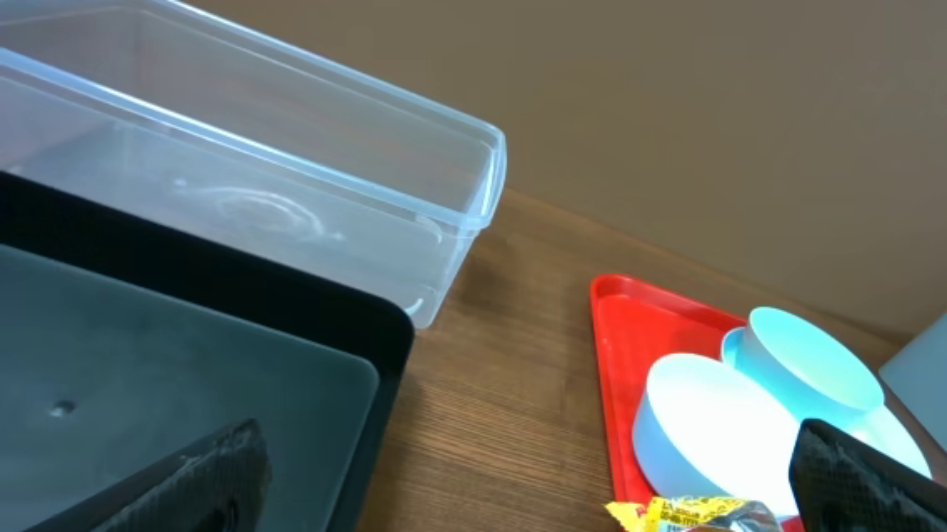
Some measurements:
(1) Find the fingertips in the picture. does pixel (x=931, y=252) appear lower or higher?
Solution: higher
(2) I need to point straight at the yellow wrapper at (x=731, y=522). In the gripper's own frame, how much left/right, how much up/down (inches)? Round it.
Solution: 4 right, 6 down
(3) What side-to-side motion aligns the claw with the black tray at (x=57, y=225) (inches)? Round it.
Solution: 10 left
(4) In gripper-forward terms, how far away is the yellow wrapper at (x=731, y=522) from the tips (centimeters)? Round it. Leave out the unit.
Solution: 10
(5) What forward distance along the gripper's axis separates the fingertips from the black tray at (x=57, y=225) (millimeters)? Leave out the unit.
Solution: 188
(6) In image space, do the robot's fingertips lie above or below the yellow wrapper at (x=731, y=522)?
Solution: above
